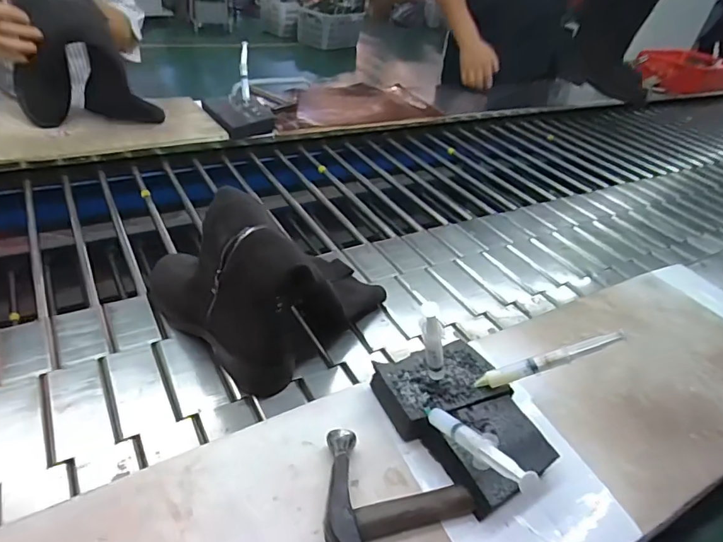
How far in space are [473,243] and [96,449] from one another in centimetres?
68.6

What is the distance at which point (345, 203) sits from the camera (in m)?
1.05

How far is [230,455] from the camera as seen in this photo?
435 millimetres

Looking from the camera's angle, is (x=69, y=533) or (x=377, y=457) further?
(x=377, y=457)

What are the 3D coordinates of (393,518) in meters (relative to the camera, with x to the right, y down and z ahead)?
(0.026, 0.209, 0.409)

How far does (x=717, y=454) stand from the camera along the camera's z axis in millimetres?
543

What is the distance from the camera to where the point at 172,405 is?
0.53 meters

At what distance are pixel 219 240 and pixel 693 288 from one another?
714 millimetres

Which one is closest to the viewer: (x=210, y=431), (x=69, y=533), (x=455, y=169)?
(x=69, y=533)

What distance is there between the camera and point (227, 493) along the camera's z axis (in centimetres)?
41.0

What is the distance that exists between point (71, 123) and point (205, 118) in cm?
27.5

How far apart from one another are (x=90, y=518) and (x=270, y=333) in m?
0.23

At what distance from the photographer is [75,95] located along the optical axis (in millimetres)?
1030

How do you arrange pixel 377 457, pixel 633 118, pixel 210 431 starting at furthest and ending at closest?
pixel 633 118, pixel 210 431, pixel 377 457

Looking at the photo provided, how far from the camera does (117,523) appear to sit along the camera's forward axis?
372 mm

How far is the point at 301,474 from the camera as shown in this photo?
0.44 m

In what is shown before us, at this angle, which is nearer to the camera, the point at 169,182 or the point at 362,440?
the point at 362,440

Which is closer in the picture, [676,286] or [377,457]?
[377,457]

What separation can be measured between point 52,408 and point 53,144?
0.58 m

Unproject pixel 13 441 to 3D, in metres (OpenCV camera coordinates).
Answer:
(-0.356, 0.174, 0.464)

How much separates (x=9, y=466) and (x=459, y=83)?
157.3 cm

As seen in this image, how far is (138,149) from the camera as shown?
0.94m

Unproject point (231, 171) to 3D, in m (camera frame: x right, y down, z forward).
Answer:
(-0.277, -0.212, 1.004)
